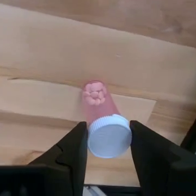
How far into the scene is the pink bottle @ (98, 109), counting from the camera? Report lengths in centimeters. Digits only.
11.9
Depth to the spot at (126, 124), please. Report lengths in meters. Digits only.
0.097
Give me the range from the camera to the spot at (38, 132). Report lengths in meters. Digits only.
0.174
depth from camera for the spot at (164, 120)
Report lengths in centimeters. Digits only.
18.6
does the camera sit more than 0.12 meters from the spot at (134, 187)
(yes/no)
yes
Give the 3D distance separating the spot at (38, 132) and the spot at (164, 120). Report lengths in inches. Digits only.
5.1
